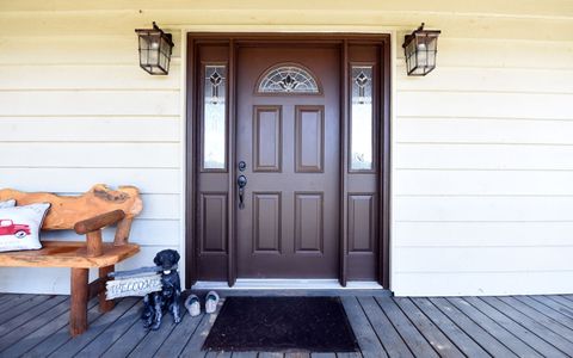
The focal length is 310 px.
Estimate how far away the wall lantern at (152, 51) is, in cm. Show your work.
Endpoints: (153, 21), (153, 75)
True size ≈ 37.6 cm
Size in pixels = 75 − 21 = 54 px
Depth = focal length × true size ÷ size in pixels = 310 × 37.6 ÷ 54 = 215.9 cm
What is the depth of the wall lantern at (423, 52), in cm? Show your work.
Endpoints: (423, 22), (415, 76)
True size ≈ 38.1 cm
Size in pixels = √((423 − 415)² + (76 − 22)²) = 55 px
Depth = focal length × true size ÷ size in pixels = 310 × 38.1 ÷ 55 = 214.7 cm
